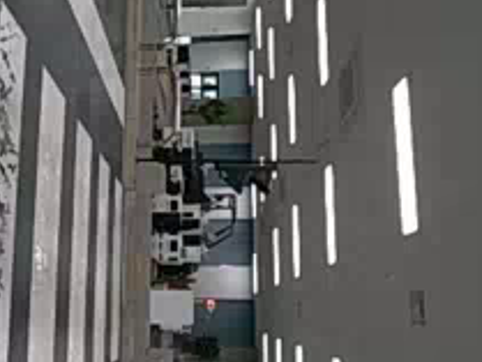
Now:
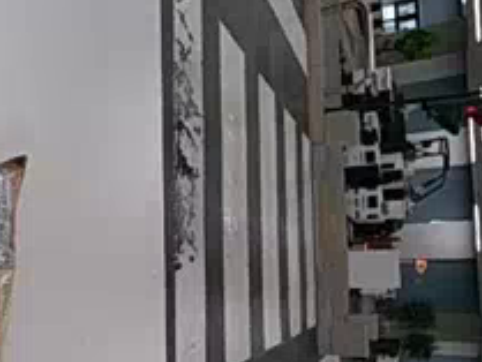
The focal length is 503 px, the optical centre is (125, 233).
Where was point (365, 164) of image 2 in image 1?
[169, 212]
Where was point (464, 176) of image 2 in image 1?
[247, 228]
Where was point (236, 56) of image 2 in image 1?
[57, 101]
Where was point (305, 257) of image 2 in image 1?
[112, 294]
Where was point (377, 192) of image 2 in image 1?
[177, 237]
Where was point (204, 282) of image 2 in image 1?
[8, 319]
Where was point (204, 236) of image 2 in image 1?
[11, 272]
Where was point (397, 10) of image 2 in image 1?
[203, 80]
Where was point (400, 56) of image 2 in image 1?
[202, 120]
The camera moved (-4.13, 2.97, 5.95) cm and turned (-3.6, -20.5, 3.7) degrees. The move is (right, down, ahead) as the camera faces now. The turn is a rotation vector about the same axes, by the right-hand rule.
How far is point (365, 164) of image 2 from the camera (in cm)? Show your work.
In image 1: (169, 212)
Lens distortion: small
Corrected for the turn = (169, 212) rotated by (3.6, 20.5, -3.7) degrees = (363, 167)
Parallax in y = 167 - 164 = 3 px, too small to triangulate
Estimated depth ≈ 847.8 cm
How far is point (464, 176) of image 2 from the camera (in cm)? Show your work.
In image 1: (247, 228)
Lens distortion: small
Corrected for the turn = (247, 228) rotated by (3.6, 20.5, -3.7) degrees = (465, 177)
Parallax in x = 465 - 464 = 1 px, too small to triangulate
Estimated depth ≈ 1238.9 cm
